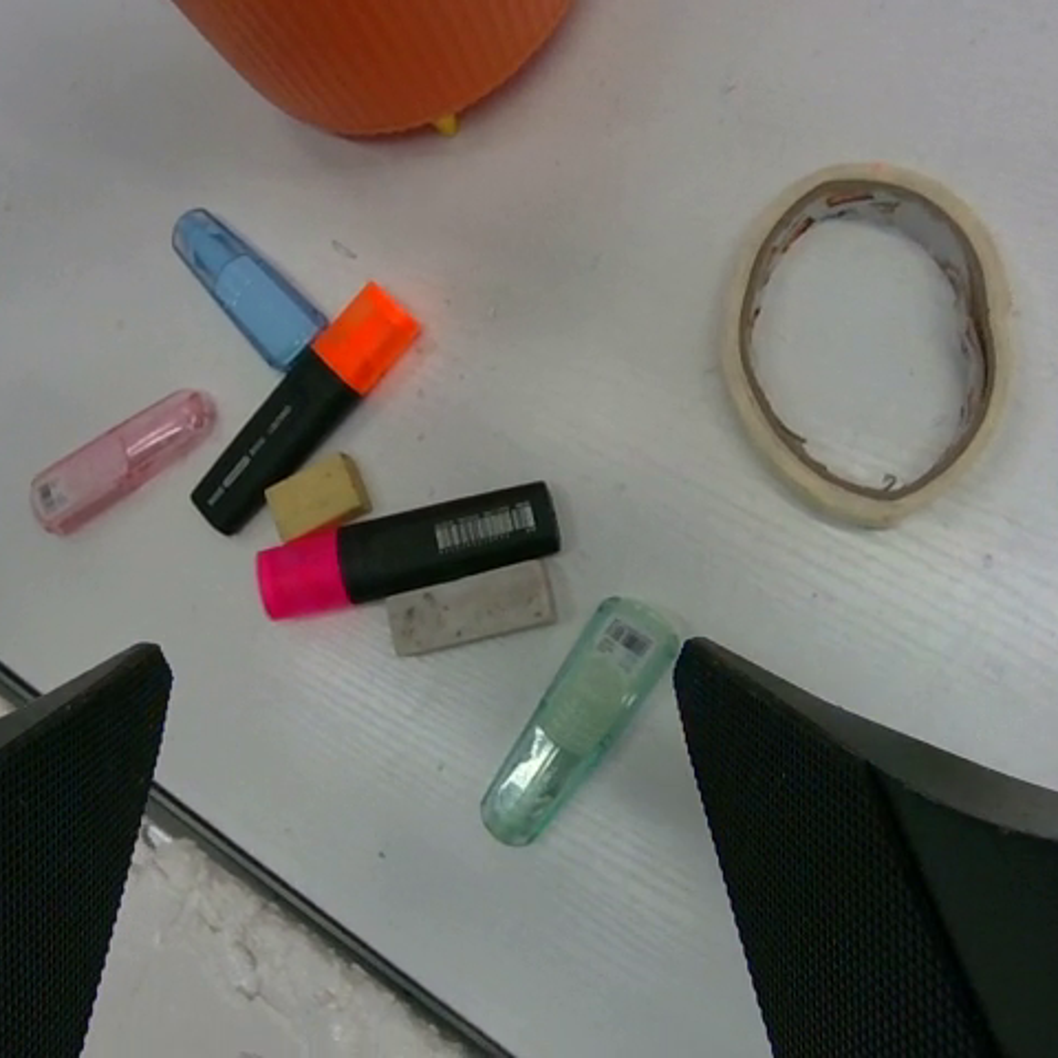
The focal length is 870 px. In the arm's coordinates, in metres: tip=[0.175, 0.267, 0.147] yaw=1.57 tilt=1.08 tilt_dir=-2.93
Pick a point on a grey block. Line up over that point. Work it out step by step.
Grey block: at (472, 607)
Spot straight below the gripper: (573, 664)
Gap right in the image ≈ -0.033 m
Gap up in the image ≈ 0.019 m
Image right, in the arm's axes = (cos(yaw), sin(yaw)) = (cos(1.57), sin(1.57)) = (0.001, 1.000)
Image up, in the arm's axes = (-sin(yaw), cos(yaw)) = (-1.000, 0.001)
Move = gap right × image right + gap up × image up = -0.033 × (0.001, 1.000) + 0.019 × (-1.000, 0.001) = (-0.019, -0.033) m
Goal = tip + move = (0.175, 0.267) + (-0.019, -0.033) = (0.156, 0.234) m
Length of the move = √((-0.019)² + (-0.033)²) = 0.038 m
Lined up to begin with (within 0.02 m)? 0.038 ≥ 0.02, so no
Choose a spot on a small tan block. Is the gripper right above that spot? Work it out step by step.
Small tan block: at (314, 494)
Spot straight below the gripper: (573, 664)
Gap right in the image ≈ -0.090 m
Gap up in the image ≈ 0.059 m
Image right, in the arm's axes = (cos(yaw), sin(yaw)) = (cos(1.57), sin(1.57)) = (0.001, 1.000)
Image up, in the arm's axes = (-sin(yaw), cos(yaw)) = (-1.000, 0.001)
Move = gap right × image right + gap up × image up = -0.090 × (0.001, 1.000) + 0.059 × (-1.000, 0.001) = (-0.059, -0.090) m
Goal = tip + move = (0.175, 0.267) + (-0.059, -0.090) = (0.116, 0.177) m
Length of the move = √((-0.059)² + (-0.090)²) = 0.108 m
Lined up (within 0.02 m)? 0.108 ≥ 0.02, so no
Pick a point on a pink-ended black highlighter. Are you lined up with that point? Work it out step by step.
Pink-ended black highlighter: at (411, 549)
Spot straight below the gripper: (573, 664)
Gap right in the image ≈ -0.052 m
Gap up in the image ≈ 0.038 m
Image right, in the arm's axes = (cos(yaw), sin(yaw)) = (cos(1.57), sin(1.57)) = (0.001, 1.000)
Image up, in the arm's axes = (-sin(yaw), cos(yaw)) = (-1.000, 0.001)
Move = gap right × image right + gap up × image up = -0.052 × (0.001, 1.000) + 0.038 × (-1.000, 0.001) = (-0.038, -0.052) m
Goal = tip + move = (0.175, 0.267) + (-0.038, -0.052) = (0.137, 0.215) m
Length of the move = √((-0.038)² + (-0.052)²) = 0.064 m
Lined up (within 0.02 m)? 0.064 ≥ 0.02, so no
